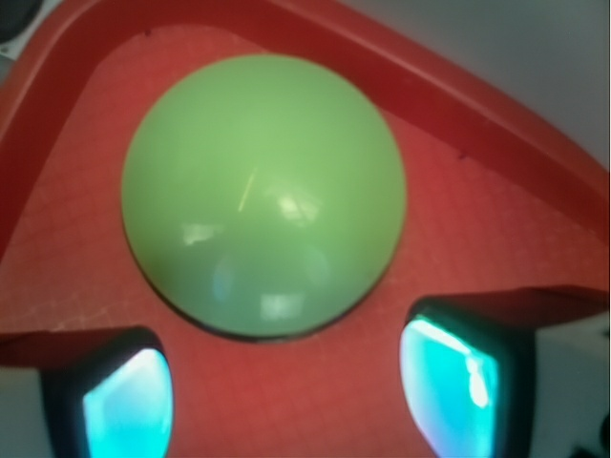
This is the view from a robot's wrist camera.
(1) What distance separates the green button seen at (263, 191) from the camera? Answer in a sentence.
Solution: From the viewpoint of this photo, the green button seen at (263, 191) is 2.8 inches away.
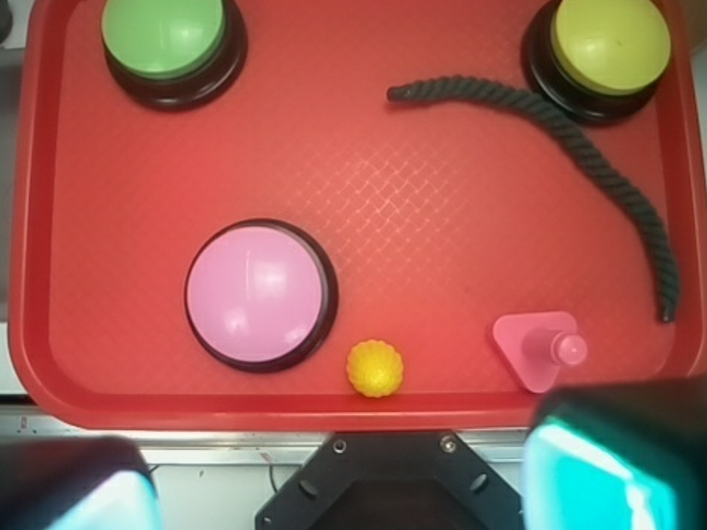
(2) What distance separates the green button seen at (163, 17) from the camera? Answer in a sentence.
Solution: From the viewpoint of this photo, the green button seen at (163, 17) is 10.6 inches away.
